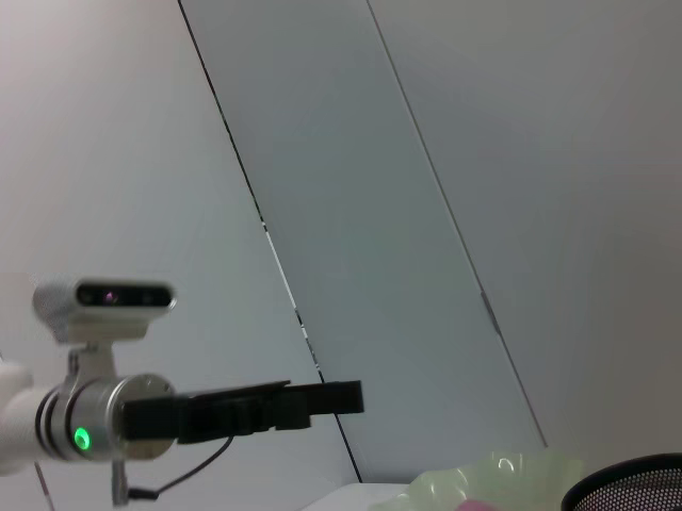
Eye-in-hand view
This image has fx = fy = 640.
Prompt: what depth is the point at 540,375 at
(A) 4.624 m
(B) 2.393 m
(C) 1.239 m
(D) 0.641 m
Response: (D)

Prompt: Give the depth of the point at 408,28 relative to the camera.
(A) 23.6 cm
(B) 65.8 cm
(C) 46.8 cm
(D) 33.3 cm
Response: (B)

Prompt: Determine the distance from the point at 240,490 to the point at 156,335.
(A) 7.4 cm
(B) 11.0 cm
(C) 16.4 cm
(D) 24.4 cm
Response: (D)

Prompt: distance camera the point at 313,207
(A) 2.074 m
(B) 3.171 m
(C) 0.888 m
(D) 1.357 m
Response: (C)

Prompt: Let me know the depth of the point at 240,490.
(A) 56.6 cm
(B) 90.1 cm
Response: (B)

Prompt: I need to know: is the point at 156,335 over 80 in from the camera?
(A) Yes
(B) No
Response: (B)

